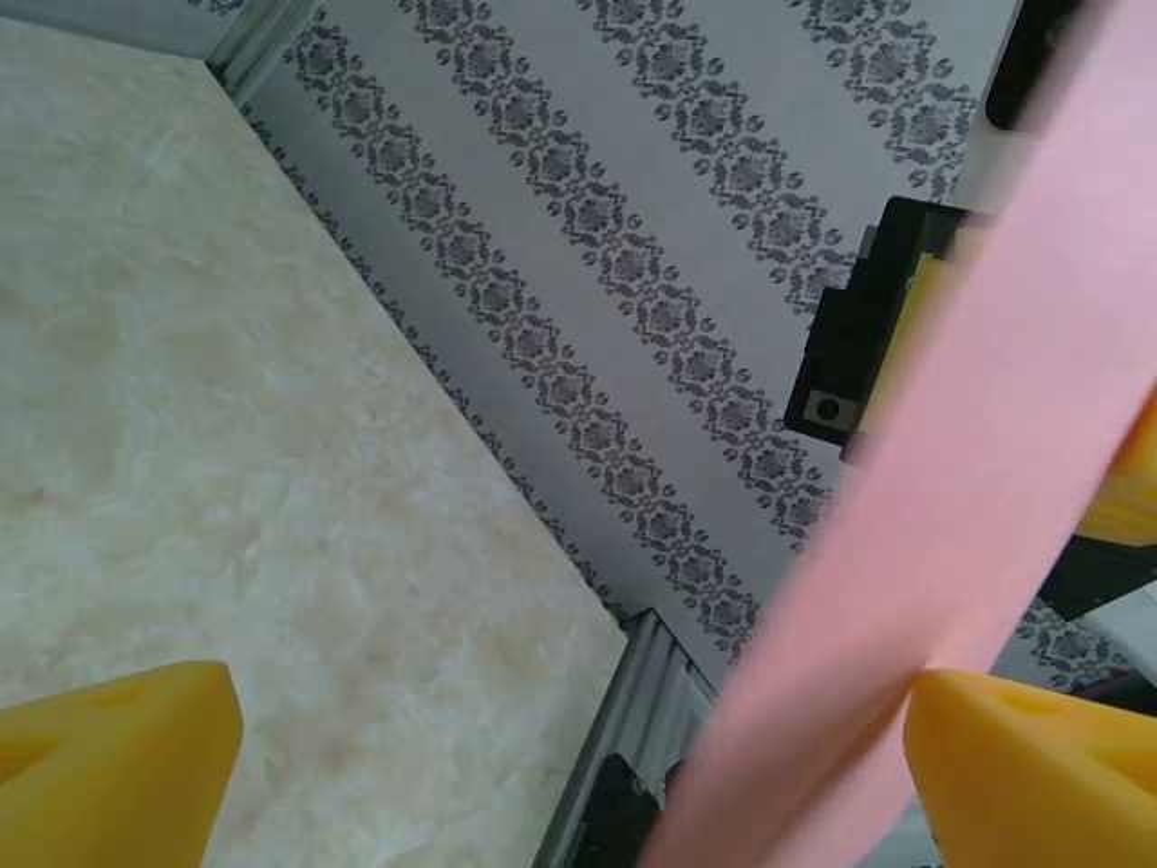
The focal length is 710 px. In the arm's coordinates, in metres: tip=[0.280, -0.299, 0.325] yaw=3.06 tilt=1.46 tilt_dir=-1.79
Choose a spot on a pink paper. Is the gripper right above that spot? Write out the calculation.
Pink paper: at (1022, 396)
Spot straight below the gripper: (573, 699)
Error right in the image ≈ 0.005 m
Error up in the image ≈ 0.015 m
Image right, in the arm's axes = (cos(yaw), sin(yaw)) = (cos(3.06), sin(3.06)) = (-0.997, 0.082)
Image up, in the arm's axes = (-sin(yaw), cos(yaw)) = (-0.082, -0.997)
Move = error right × image right + error up × image up = 0.005 × (-0.997, 0.082) + 0.015 × (-0.082, -0.997) = (-0.006, -0.015) m
Goal = tip + move = (0.280, -0.299) + (-0.006, -0.015) = (0.274, -0.314) m
Length of the move = √((-0.006)² + (-0.015)²) = 0.016 m
Lined up (within 0.02 m)? 0.016 < 0.02, so yes
